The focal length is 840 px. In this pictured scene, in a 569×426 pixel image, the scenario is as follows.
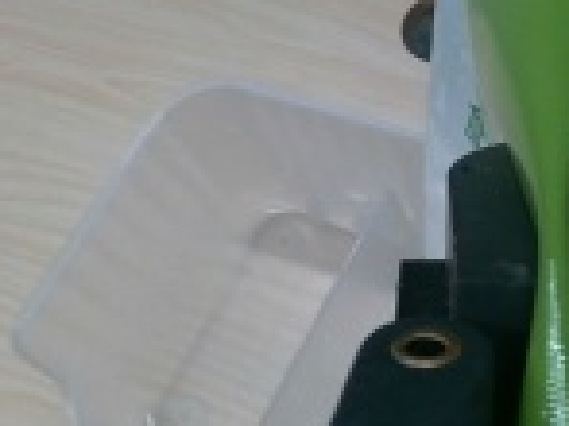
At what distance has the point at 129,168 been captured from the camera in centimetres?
34.0

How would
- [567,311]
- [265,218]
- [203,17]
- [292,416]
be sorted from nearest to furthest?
1. [567,311]
2. [292,416]
3. [265,218]
4. [203,17]

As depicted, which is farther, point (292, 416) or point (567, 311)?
point (292, 416)

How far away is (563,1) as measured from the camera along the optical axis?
0.302 ft

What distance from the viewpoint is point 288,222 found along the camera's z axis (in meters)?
0.41

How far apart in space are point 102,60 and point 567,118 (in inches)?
17.33

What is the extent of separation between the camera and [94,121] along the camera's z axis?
0.48m

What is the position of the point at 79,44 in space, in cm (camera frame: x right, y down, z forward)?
(-11.5, -9.8, 51.1)

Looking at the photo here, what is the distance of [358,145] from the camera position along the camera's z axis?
0.33m

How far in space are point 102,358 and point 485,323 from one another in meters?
0.29

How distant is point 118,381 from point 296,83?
176 millimetres

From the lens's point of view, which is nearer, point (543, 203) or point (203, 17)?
point (543, 203)

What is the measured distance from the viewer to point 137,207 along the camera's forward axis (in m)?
0.35

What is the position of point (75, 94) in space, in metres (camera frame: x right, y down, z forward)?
(-0.113, -0.067, 0.494)

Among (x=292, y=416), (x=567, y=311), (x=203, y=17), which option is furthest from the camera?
(x=203, y=17)

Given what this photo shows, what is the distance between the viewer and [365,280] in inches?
13.39

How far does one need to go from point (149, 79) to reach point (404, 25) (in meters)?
0.14

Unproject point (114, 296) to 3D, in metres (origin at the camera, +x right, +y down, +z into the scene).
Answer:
(-0.065, 0.032, 0.353)

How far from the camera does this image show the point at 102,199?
335 millimetres

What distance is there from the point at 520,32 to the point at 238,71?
0.38 meters

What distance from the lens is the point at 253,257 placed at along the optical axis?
0.41 m
